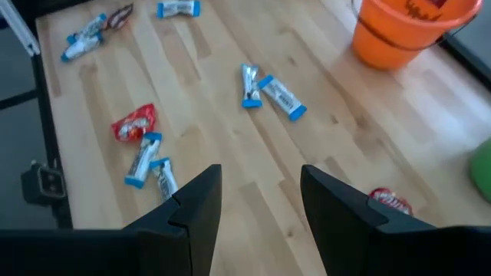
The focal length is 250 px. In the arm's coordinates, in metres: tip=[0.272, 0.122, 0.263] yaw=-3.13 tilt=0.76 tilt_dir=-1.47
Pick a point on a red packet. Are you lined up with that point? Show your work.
Red packet: at (133, 126)
Going straight down, the gripper lands at: (266, 222)
Offset right in the image ≈ -0.217 m
Offset up in the image ≈ 0.150 m
Image right, in the arm's axes = (cos(yaw), sin(yaw)) = (cos(-3.13), sin(-3.13)) = (-1.000, -0.012)
Image up, in the arm's axes = (-sin(yaw), cos(yaw)) = (0.012, -1.000)
Move = offset right × image right + offset up × image up = -0.217 × (-1.000, -0.012) + 0.150 × (0.012, -1.000) = (0.219, -0.147) m
Target = tip + move = (0.272, 0.122) + (0.219, -0.147) = (0.491, -0.025) m
Length of the move = √(0.219² + (-0.147)²) = 0.264 m
Lined up (within 0.02 m)? 0.264 ≥ 0.02, so no
